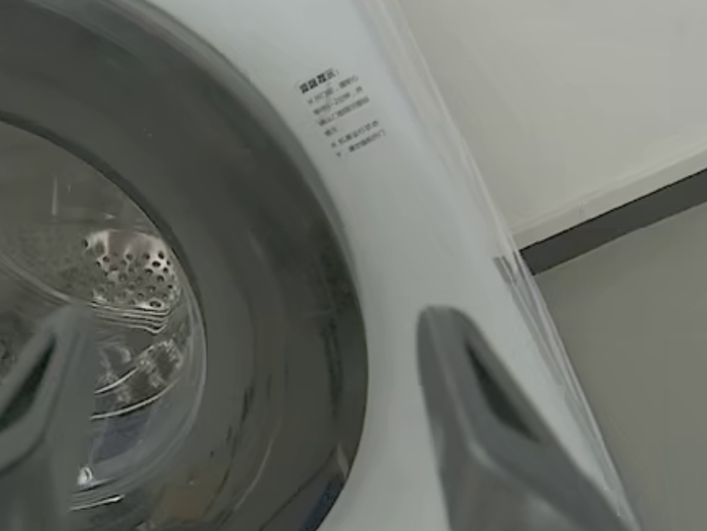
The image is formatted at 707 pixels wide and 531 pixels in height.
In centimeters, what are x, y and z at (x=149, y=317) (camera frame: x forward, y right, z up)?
(54.1, -14.1, -3.5)

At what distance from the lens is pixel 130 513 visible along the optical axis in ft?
1.78

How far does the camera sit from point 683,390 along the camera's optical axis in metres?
0.86

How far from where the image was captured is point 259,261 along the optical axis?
430 mm

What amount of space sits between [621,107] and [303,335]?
73.4 centimetres

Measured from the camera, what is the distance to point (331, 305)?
0.44 metres

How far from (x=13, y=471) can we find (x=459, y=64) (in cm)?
99.5

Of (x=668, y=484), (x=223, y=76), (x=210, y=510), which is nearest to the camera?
(x=223, y=76)

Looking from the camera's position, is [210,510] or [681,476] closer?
[210,510]

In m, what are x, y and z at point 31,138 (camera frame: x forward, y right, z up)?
(0.450, -0.187, 0.074)

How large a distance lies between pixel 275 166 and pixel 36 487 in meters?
0.33

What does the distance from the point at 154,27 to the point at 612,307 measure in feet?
2.56

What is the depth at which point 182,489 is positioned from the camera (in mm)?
529

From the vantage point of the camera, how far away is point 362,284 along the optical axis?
480mm

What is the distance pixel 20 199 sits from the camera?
48.7 cm

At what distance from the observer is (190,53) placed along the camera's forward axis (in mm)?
380

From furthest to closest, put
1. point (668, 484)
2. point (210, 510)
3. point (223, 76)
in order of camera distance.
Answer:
point (668, 484), point (210, 510), point (223, 76)

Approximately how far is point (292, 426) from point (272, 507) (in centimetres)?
6.5

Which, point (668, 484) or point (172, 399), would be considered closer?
point (172, 399)

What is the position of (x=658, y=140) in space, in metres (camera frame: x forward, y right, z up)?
(1.070, 0.375, 0.156)

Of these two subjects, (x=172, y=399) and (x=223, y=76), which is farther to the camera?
(x=172, y=399)

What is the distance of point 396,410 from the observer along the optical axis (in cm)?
52.3

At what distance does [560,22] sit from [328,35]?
0.66 metres
